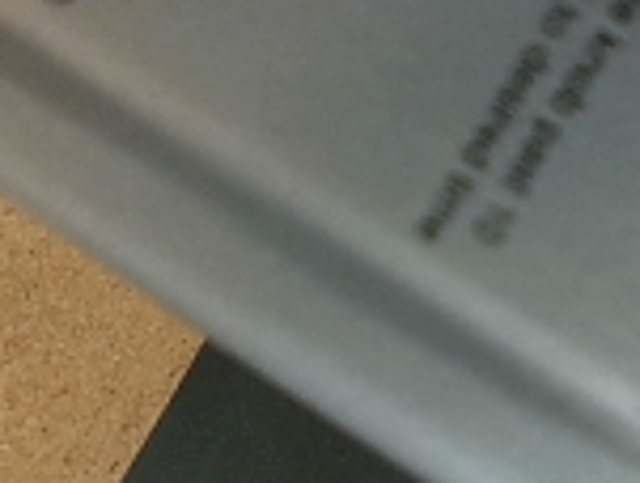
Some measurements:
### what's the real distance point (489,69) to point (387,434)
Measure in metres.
I'd say 0.020 meters.

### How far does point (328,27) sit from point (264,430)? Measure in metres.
The distance is about 0.405 meters.

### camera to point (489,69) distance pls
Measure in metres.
It's 0.064 meters away.

